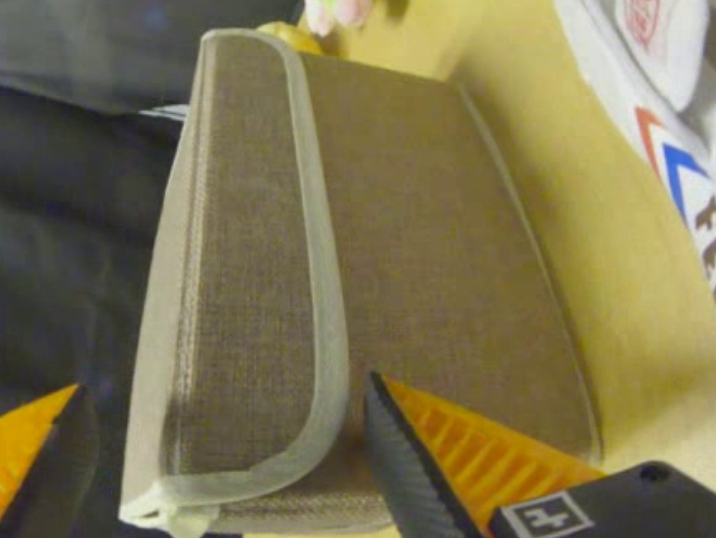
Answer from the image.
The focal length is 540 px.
How far would I have to move to get from the surface at x=20, y=237 to the surface at x=288, y=108 in a straight line? A rough figure will do. Don't use digits. -> Thirty-two inches.
I'm wondering how far the surface at x=506, y=399 is from the surface at x=62, y=121. A rough figure will do. Don't use digits. -> Forty-three inches.
Looking at this photo, what's the depth of the surface at x=506, y=399? A rough figure will do. Don't use digits. -> Seven inches.
whats closer to the camera the surface at x=20, y=237 or the surface at x=321, y=300 -> The surface at x=321, y=300.
Which is farther away in this picture, the surface at x=288, y=108 or the surface at x=680, y=269? -> The surface at x=288, y=108.
Is the surface at x=62, y=121 set back farther from the camera than the surface at x=209, y=298? Reply YES or NO. -> YES.
How distant is the surface at x=680, y=269 from the surface at x=321, y=300? A rough figure will do. Don't use digits. -> Five inches.
